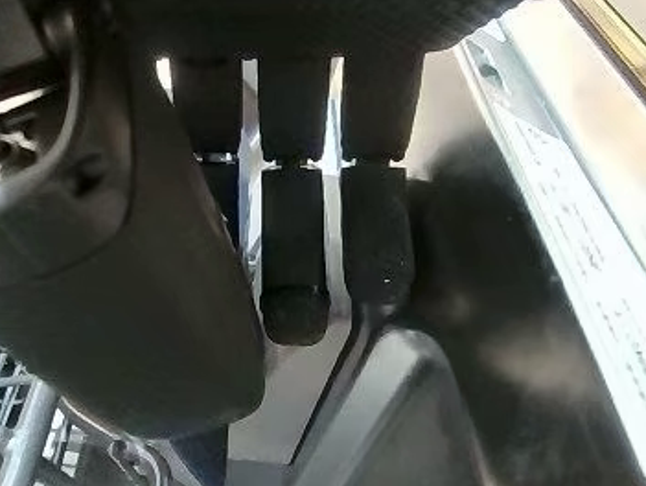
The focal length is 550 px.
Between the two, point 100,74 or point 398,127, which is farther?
point 398,127

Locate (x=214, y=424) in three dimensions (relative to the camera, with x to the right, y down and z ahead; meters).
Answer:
(-0.018, 0.030, 0.090)

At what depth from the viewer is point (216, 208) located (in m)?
0.076

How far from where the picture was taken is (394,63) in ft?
0.378

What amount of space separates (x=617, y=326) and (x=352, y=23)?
0.069m

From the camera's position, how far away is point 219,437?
0.409ft

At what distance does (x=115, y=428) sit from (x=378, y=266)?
0.065 meters

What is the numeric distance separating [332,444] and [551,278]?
7.2 cm

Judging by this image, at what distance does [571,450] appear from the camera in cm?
9.6

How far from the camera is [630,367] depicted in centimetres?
9.5

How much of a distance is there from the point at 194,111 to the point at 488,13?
69mm

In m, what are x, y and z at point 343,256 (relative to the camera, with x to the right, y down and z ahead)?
(0.004, 0.003, 0.125)

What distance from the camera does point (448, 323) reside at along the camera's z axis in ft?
0.421

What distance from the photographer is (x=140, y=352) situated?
0.230 ft

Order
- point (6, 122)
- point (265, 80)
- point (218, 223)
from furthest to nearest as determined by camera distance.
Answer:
point (265, 80) → point (218, 223) → point (6, 122)

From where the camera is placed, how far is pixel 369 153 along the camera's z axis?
0.413ft

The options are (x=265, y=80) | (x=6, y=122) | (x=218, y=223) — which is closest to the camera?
(x=6, y=122)

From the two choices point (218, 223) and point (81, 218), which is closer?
point (81, 218)

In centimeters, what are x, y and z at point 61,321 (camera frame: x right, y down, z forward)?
(-3.1, 0.9, 6.1)

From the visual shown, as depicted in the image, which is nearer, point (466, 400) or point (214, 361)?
point (214, 361)

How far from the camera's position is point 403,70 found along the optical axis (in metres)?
0.116
